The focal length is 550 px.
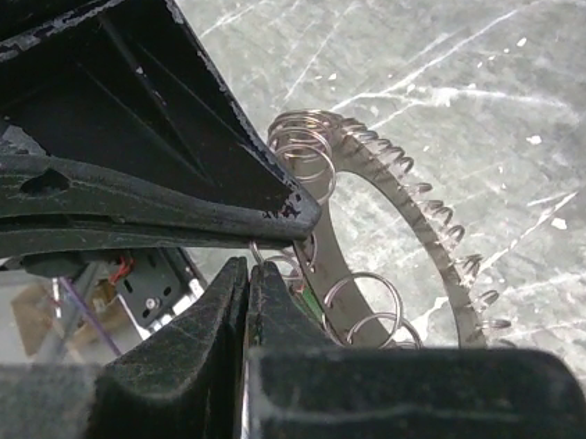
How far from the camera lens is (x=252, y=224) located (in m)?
0.14

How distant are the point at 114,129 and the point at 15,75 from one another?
0.03m

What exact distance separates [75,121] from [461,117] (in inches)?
13.09

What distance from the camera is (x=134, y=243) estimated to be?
0.14 m

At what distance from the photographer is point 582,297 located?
1.190 feet

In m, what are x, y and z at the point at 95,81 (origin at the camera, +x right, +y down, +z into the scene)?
(-0.049, -0.034, 0.133)

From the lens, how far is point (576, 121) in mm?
367

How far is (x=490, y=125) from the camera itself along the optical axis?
39.2 cm

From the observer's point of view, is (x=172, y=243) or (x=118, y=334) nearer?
(x=172, y=243)

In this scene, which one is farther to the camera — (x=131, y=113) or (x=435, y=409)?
(x=131, y=113)

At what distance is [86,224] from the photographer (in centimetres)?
12.6

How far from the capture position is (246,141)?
15.4 centimetres

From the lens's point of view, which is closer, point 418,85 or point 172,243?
point 172,243

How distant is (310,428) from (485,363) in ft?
0.04

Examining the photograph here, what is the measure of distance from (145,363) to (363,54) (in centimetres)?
39.9

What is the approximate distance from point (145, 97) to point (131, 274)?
0.43 meters

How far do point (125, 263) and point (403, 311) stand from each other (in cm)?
28.0

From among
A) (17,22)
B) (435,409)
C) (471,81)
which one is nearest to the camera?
(435,409)

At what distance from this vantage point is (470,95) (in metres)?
0.40

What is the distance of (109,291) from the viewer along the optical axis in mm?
571

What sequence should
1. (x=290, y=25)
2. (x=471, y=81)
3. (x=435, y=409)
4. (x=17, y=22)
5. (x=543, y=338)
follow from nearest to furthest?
(x=435, y=409) < (x=17, y=22) < (x=543, y=338) < (x=471, y=81) < (x=290, y=25)

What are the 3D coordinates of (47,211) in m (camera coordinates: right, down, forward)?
(-0.052, -0.002, 0.113)

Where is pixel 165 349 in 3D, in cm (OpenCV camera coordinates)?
(-2.0, 2.1, 8.6)
